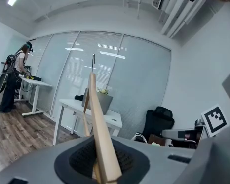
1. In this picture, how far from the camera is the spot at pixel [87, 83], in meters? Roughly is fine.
1.40 m
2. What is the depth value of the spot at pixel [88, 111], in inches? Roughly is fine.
31 in
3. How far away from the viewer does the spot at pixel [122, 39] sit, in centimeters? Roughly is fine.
150 cm
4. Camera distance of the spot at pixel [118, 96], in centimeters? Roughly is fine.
137 cm
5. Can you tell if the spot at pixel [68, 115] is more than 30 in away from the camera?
yep
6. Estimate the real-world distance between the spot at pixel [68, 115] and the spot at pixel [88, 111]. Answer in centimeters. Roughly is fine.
90 cm
